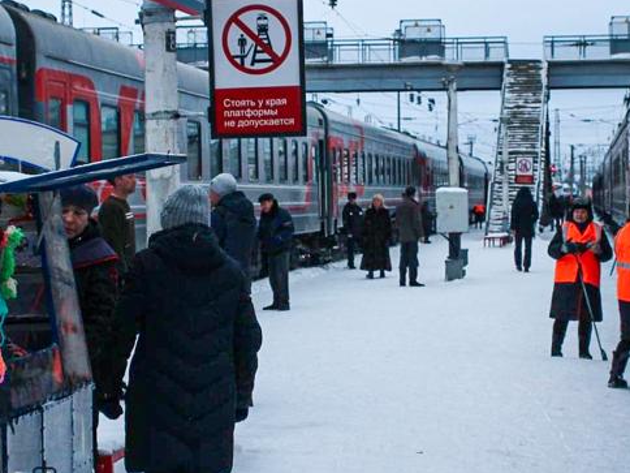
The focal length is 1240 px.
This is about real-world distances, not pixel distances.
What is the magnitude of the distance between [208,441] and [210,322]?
0.46 m

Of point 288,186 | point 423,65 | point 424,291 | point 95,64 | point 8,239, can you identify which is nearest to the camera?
point 8,239

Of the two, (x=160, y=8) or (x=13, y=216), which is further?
(x=160, y=8)

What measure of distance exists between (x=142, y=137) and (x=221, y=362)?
1127 centimetres

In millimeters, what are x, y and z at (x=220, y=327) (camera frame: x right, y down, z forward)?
(-370, 358, 4861)

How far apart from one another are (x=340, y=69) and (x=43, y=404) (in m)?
43.3

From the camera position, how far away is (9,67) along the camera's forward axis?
12.4 meters

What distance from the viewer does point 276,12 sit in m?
8.92

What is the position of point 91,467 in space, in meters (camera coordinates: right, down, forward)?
(-0.93, 0.96, 5.18)

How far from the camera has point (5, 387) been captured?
4359mm

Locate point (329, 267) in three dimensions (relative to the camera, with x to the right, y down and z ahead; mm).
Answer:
(316, 661, 26210)

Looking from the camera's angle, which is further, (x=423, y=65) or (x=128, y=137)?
(x=423, y=65)

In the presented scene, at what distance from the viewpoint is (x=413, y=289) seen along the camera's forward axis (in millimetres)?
19387

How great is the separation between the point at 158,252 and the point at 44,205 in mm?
483

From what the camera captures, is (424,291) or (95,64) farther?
(424,291)

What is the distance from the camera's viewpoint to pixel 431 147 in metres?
46.7

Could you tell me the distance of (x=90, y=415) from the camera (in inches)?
207

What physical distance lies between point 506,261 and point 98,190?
15836 mm

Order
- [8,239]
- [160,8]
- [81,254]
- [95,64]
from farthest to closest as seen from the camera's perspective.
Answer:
1. [95,64]
2. [160,8]
3. [81,254]
4. [8,239]

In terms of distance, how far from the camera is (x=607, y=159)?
42.3m

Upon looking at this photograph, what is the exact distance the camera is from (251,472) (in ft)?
23.4

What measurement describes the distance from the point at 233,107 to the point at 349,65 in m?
38.7

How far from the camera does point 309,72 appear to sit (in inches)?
1826
